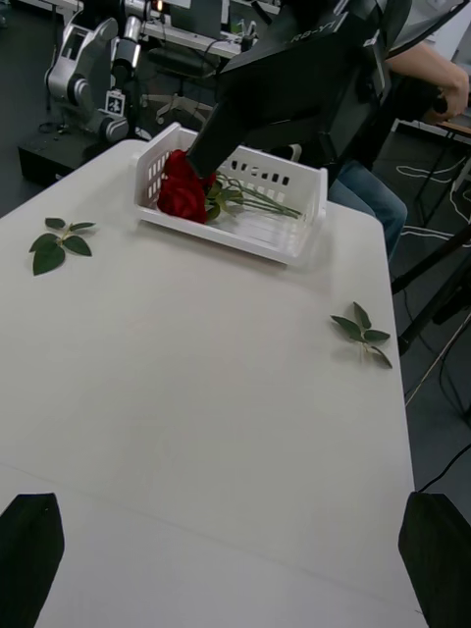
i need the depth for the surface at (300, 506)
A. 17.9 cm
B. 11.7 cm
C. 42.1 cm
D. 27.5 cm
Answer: C
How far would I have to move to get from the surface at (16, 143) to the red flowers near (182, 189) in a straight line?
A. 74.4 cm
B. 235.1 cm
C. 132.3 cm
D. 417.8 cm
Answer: B
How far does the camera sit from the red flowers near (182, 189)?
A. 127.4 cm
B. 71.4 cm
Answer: B
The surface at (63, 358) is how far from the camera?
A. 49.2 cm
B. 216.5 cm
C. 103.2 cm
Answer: A
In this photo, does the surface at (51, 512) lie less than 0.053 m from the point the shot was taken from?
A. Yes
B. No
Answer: B
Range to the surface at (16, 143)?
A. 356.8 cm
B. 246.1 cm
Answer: B
